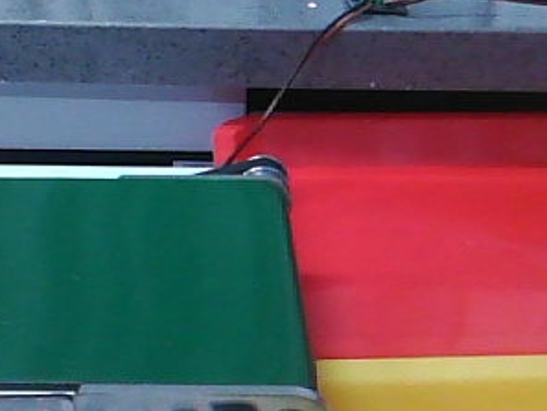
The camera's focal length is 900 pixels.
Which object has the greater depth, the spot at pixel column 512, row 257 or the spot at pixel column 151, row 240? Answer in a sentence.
The more distant is the spot at pixel column 512, row 257.

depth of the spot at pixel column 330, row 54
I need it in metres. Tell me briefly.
About 0.557 meters from the camera.

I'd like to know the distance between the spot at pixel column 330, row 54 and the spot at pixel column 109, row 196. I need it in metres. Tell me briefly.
approx 0.209 meters

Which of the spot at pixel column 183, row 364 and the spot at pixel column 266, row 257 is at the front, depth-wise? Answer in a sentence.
The spot at pixel column 183, row 364 is closer.

